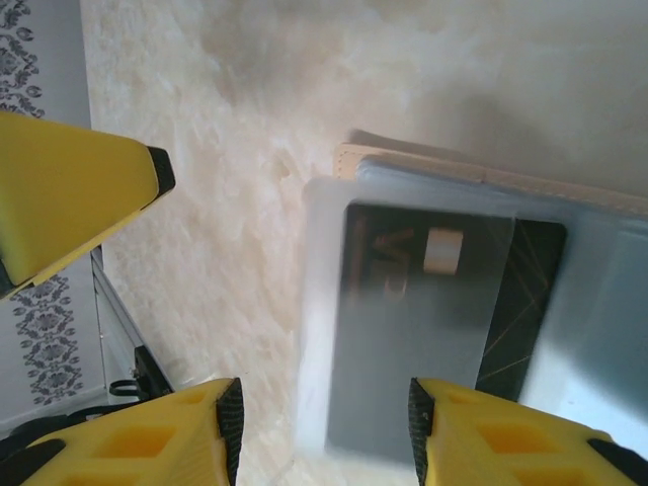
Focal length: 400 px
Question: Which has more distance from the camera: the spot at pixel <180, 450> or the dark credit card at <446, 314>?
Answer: The dark credit card at <446, 314>

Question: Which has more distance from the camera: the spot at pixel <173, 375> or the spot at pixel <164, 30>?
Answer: The spot at pixel <173, 375>

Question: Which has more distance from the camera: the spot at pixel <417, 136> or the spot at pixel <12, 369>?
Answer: The spot at pixel <12, 369>

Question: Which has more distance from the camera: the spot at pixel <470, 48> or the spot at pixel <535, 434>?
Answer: The spot at pixel <470, 48>

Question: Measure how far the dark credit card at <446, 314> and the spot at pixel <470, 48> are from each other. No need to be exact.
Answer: 8cm

